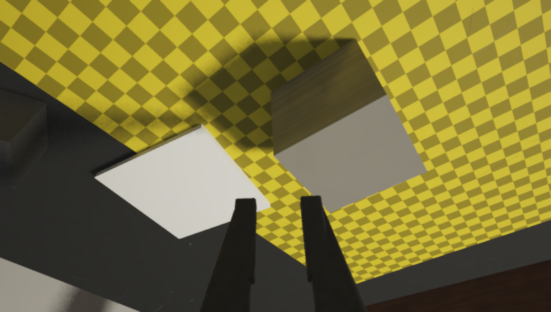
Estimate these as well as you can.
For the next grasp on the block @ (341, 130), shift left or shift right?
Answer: Pretty sure it's right.
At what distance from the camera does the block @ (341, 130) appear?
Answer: 0.121 metres.
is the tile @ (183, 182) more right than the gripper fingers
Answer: No
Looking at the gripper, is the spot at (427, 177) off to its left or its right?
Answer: Right for the spot at (427, 177).
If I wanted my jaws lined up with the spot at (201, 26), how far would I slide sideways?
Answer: About 0.034 metres left.
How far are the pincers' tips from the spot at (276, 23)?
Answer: About 0.081 metres.
